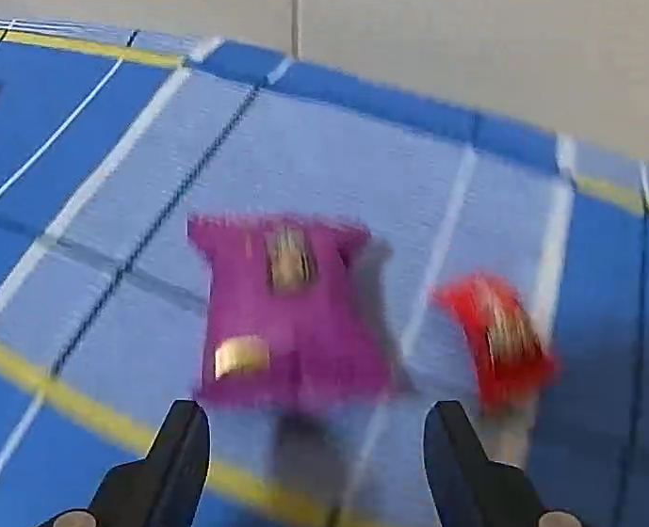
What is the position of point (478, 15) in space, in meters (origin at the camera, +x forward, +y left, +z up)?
(0.258, -0.076, 0.121)

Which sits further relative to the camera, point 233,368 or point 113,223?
point 113,223

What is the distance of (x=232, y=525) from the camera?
5.63 inches

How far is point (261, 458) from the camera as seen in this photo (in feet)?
0.511

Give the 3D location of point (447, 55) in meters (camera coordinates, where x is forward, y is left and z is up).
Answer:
(0.281, -0.064, 0.108)

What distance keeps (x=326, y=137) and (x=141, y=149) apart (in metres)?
0.077

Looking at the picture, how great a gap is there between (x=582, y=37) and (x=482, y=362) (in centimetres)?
17.6

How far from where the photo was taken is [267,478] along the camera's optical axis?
0.152 metres

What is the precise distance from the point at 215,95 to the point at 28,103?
98mm

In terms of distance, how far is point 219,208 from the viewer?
211 mm

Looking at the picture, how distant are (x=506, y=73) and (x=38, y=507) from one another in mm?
278

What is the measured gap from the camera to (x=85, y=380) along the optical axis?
16.7cm

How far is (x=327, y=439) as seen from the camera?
0.526 ft

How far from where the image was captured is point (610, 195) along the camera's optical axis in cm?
22.4

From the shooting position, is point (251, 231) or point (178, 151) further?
point (178, 151)

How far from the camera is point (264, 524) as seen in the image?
0.144m

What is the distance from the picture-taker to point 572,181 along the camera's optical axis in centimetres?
22.9

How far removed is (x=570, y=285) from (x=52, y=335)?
0.181 metres

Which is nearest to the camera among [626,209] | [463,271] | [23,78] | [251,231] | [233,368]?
[233,368]

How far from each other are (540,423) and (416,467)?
41 mm

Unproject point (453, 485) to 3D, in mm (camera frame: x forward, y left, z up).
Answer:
(94, -23, -39)

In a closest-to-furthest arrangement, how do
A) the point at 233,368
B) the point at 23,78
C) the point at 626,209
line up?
1. the point at 233,368
2. the point at 626,209
3. the point at 23,78

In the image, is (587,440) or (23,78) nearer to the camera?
(587,440)
